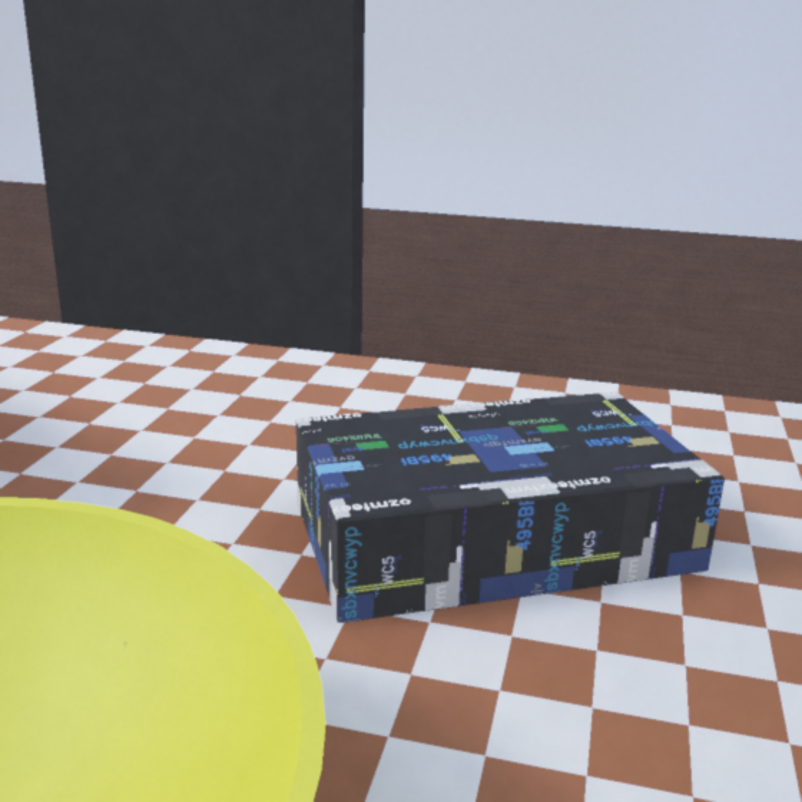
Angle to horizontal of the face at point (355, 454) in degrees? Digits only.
0
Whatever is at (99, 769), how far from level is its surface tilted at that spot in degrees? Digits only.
41
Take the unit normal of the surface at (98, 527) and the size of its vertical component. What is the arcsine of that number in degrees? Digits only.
26
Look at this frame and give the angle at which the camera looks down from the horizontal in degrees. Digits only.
23
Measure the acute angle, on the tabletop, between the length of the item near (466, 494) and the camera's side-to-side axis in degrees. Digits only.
15
